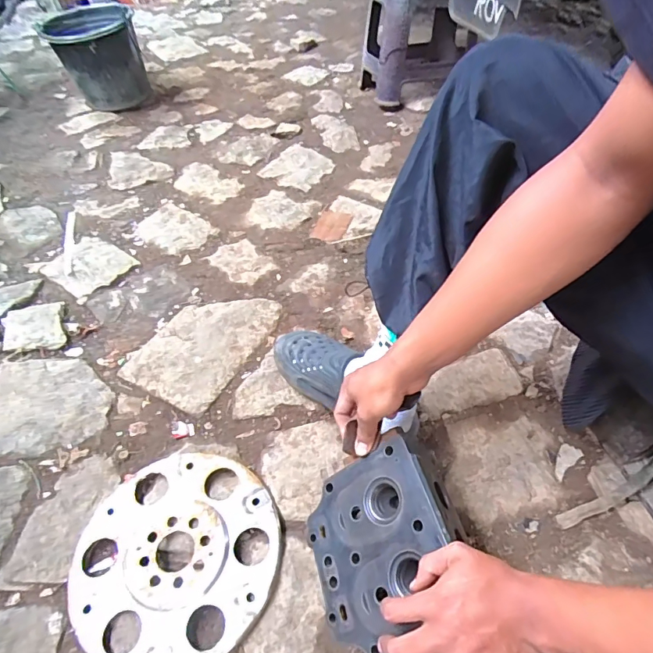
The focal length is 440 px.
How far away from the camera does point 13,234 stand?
1.01 meters

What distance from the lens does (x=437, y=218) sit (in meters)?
0.49

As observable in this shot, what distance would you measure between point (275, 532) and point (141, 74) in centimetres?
136.7

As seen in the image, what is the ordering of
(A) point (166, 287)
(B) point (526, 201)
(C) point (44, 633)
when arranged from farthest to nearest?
(A) point (166, 287) > (C) point (44, 633) > (B) point (526, 201)

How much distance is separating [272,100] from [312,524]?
4.443 ft

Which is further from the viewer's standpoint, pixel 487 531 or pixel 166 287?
pixel 166 287

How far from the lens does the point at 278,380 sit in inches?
30.64

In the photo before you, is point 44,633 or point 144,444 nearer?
point 44,633

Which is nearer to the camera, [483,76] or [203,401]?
[483,76]

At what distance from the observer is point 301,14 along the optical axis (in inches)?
79.18

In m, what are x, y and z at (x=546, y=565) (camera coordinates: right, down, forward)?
(0.298, 0.323, 0.580)

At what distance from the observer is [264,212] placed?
109.2cm

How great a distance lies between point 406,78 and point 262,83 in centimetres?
50.6

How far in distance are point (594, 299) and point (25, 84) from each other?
5.744 ft

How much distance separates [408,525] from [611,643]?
0.691ft

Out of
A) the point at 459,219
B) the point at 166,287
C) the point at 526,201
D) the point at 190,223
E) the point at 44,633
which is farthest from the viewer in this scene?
the point at 190,223

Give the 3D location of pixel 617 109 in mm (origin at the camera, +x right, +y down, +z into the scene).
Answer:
(200, -149, 300)

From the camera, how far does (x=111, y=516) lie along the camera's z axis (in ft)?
2.03

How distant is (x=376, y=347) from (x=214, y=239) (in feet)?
1.82

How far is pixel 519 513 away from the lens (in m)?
0.62

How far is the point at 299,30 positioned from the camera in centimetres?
184.3

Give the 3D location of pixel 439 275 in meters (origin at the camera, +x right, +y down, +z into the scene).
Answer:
(0.131, -0.058, 0.507)

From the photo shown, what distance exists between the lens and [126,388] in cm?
76.5
